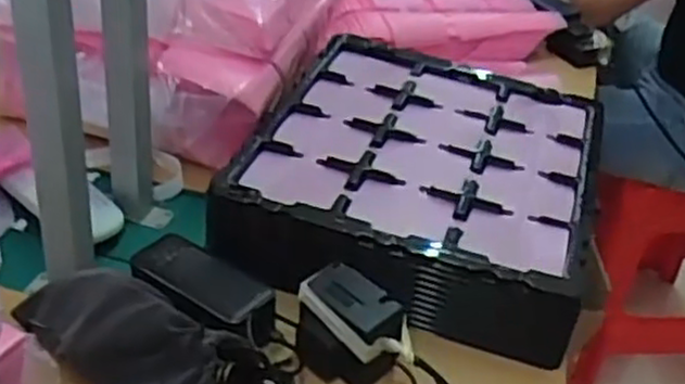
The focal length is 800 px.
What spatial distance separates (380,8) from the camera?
44.77 inches

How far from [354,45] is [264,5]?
0.582ft

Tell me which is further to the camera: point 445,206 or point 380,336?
point 445,206

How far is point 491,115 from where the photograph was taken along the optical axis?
874mm

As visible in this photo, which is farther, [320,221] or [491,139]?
[491,139]

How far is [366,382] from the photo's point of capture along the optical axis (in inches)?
25.33

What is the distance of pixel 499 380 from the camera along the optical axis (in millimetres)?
669

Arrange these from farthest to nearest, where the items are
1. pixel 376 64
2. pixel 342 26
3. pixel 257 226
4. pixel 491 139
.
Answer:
pixel 342 26
pixel 376 64
pixel 491 139
pixel 257 226

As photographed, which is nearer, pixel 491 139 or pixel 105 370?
pixel 105 370

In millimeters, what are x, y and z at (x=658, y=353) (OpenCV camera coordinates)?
(626, 319, 1575)

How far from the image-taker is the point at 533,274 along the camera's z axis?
0.660 metres

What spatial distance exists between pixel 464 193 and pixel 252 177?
0.199 m

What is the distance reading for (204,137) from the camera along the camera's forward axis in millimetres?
836

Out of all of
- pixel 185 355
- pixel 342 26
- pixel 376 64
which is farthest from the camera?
pixel 342 26

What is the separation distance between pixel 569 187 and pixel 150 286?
40.4cm

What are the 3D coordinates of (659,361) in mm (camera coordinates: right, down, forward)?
(637, 342, 1598)

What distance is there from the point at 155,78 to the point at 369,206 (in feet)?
0.874

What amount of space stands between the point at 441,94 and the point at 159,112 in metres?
0.313

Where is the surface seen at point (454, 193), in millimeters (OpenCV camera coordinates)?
(106, 2, 751)

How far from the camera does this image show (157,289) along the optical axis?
651 millimetres

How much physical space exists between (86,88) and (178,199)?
14.5 centimetres

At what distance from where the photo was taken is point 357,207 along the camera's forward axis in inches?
27.90

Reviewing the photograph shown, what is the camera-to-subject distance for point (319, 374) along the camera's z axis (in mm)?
656
